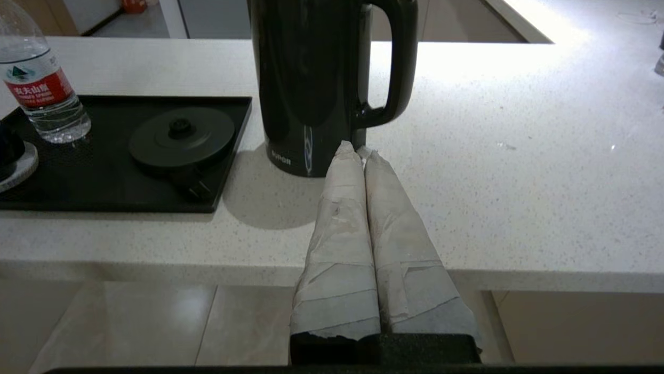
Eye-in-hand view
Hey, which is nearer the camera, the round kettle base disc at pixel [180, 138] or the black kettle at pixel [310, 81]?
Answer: The black kettle
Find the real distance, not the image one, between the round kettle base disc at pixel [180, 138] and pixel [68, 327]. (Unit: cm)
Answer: 112.8 cm
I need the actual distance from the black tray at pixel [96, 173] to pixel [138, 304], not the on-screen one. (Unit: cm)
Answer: 97.2 cm
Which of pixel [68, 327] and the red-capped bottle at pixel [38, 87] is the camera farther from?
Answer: Pixel [68, 327]
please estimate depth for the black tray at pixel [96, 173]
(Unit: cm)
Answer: 43.4 cm
